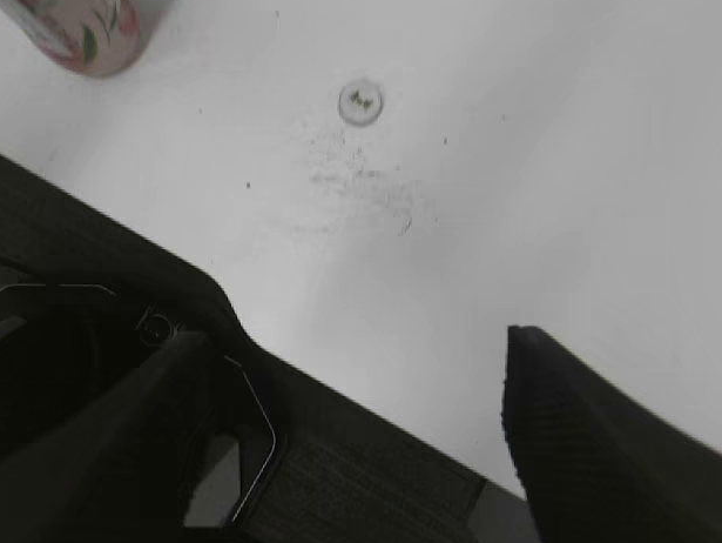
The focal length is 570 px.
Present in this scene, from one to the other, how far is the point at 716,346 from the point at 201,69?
1.301 ft

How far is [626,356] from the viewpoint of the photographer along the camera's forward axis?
390mm

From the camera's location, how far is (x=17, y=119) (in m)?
0.382

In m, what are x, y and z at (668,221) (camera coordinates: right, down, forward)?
(0.213, -0.035, 0.398)

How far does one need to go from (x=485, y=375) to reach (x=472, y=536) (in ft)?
2.367

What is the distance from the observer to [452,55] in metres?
0.399

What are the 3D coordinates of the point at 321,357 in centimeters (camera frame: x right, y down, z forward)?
(-2.6, 5.7, 38.2)

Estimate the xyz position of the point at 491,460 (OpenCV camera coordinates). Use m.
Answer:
(0.085, 0.123, 0.383)

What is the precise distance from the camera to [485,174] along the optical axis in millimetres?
395

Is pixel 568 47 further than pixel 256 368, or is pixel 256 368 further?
pixel 256 368

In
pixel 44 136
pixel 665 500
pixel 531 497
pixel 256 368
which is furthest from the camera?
pixel 256 368

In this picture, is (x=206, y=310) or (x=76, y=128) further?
(x=206, y=310)

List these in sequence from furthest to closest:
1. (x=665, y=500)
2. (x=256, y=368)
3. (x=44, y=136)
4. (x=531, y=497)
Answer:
(x=256, y=368) > (x=44, y=136) > (x=531, y=497) > (x=665, y=500)

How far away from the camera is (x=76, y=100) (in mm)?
384

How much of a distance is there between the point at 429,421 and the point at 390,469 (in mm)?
650

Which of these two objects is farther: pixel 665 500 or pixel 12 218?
pixel 12 218

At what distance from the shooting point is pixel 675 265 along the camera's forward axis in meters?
0.396

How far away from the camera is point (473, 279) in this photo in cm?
39.0

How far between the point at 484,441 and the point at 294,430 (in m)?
0.648

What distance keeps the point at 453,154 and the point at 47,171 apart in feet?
0.886

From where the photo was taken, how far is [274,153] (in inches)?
15.30

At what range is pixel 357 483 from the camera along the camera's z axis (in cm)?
98.9

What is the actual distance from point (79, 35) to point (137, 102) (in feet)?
0.194
